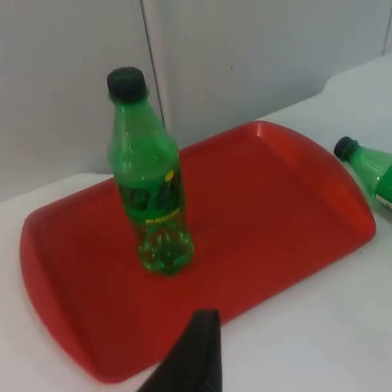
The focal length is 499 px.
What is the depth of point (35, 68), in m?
0.54
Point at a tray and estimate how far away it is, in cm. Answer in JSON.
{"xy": [280, 205], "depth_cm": 61.9}
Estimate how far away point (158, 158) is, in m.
0.43
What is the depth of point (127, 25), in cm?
56.2
